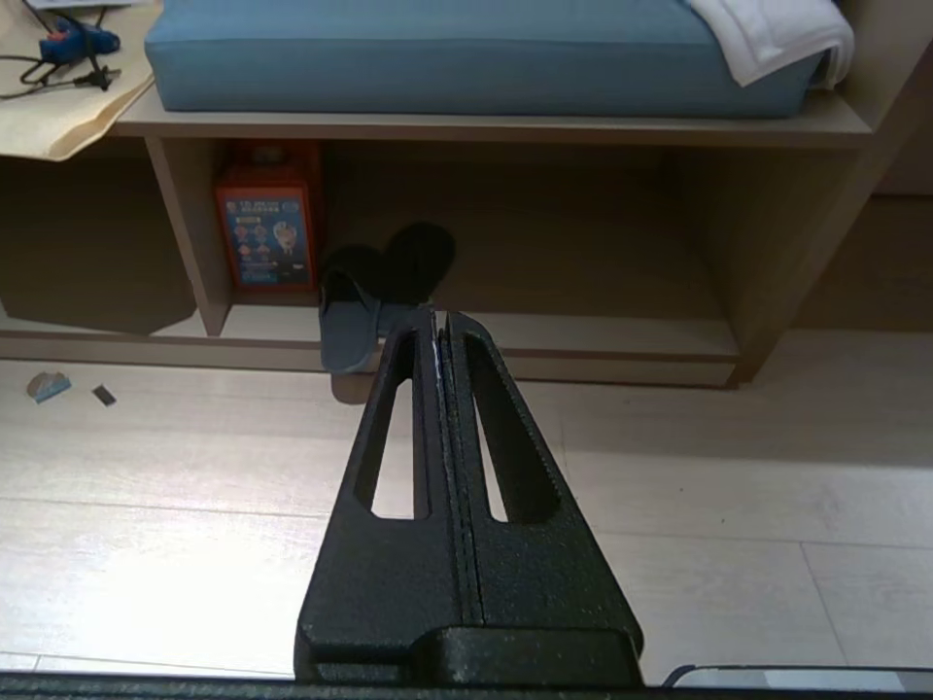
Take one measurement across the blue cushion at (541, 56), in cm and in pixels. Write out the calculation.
Real span ~ 70.9 cm
Edge pixels: (147, 52), (817, 60)
Span in pixels = sqrt((817 - 147)**2 + (60 - 52)**2) = 670 px
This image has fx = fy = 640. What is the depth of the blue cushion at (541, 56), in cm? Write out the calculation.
Depth = focal length * real span / span in pixels = 640 * 70.9 / 670 = 67.7 cm
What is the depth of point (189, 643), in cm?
75.4
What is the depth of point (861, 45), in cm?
70.0
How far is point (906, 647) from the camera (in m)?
0.735
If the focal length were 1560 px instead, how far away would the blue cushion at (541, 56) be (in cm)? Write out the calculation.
Depth = focal length * real span / span in pixels = 1560 * 70.9 / 670 = 165.1 cm
